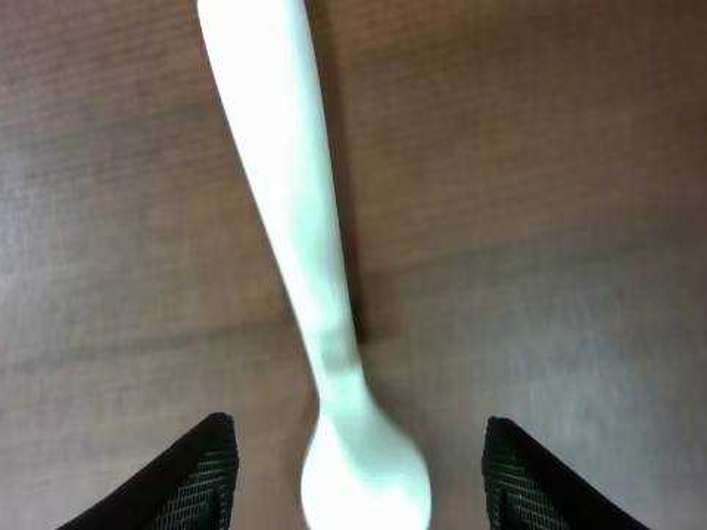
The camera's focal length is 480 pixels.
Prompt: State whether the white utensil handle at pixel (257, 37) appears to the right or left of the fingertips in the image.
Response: Left

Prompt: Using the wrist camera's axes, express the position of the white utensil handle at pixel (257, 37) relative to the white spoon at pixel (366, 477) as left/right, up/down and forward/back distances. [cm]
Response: Left 2.3 cm; up 10.2 cm; back 2.3 cm

